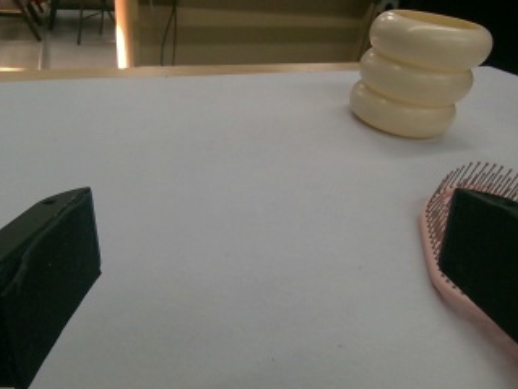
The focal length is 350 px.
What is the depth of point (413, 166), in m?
0.298
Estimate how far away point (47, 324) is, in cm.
7.0
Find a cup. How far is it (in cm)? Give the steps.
Pixel: (421, 73)
Endpoints: (363, 57), (468, 89)
Size in the image = √((468 − 363)² + (89 − 57)²) = 110 px
Actual size ≈ 9.8 cm
Distance from the camera = focal length × actual size / size in the image = 350 × 9.8 / 110 = 31.2 cm
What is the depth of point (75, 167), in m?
0.240
